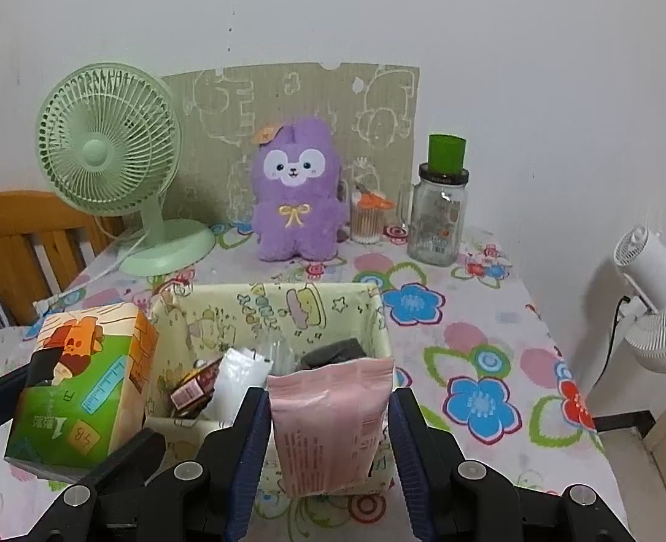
Of the point at (358, 370) and the point at (401, 147), which is a longer way from the camera?
A. the point at (358, 370)
B. the point at (401, 147)
B. the point at (401, 147)
Tell me the distance between the camera and the point at (110, 50).
A. 0.74 m
B. 1.08 m
C. 0.51 m
D. 1.58 m
C. 0.51 m
From where this photo was taken, how far away is the point at (627, 214)?
A. 0.40 m
B. 1.47 m
C. 0.95 m
D. 0.61 m
D. 0.61 m
So which is further, the point at (385, 242) or the point at (380, 499)?
A. the point at (385, 242)
B. the point at (380, 499)
A. the point at (385, 242)
how far away is the point at (645, 257) from the camera in this shot
A. 0.68 m
B. 0.48 m
B. 0.48 m
dist the point at (385, 242) to the point at (380, 499)?
A. 0.23 m
B. 0.43 m
C. 0.13 m
B. 0.43 m
